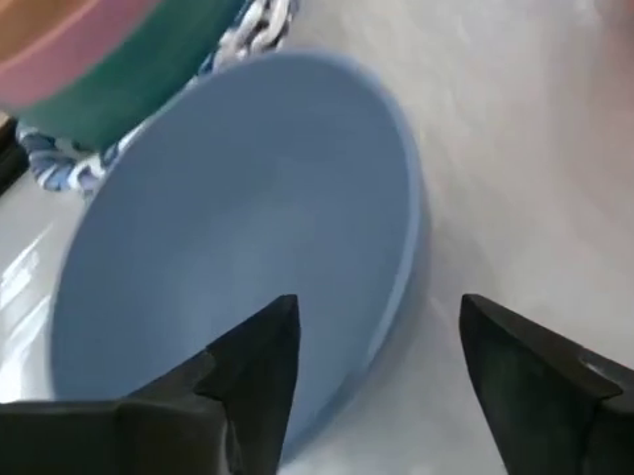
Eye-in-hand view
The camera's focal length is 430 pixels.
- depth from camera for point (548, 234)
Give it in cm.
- About 15.5 centimeters.
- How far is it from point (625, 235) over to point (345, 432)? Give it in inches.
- About 4.9 inches.
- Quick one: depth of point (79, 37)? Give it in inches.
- About 6.9 inches.
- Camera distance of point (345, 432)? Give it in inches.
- About 6.5 inches.
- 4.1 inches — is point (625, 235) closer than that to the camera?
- No.
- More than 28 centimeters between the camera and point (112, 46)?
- No.
